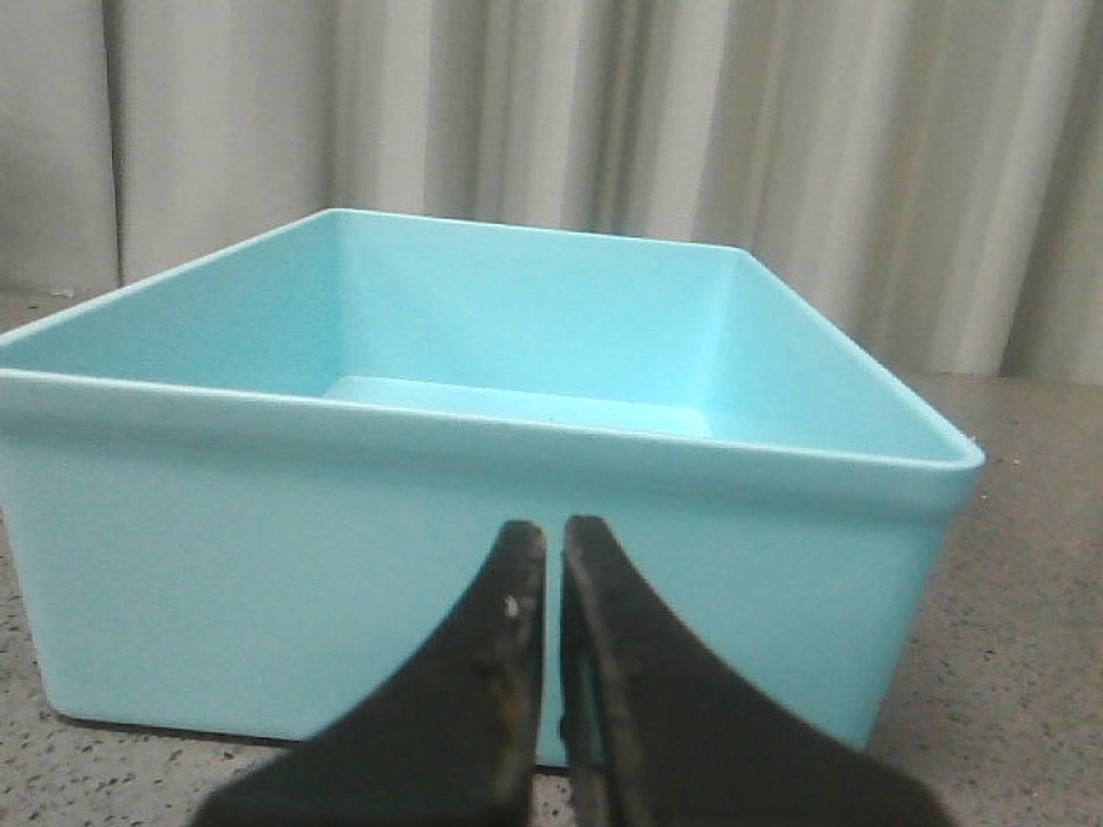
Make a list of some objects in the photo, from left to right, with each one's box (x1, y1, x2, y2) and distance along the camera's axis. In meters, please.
light blue plastic bin: [0, 210, 982, 763]; 0.203 m
grey curtain: [0, 0, 1103, 382]; 0.657 m

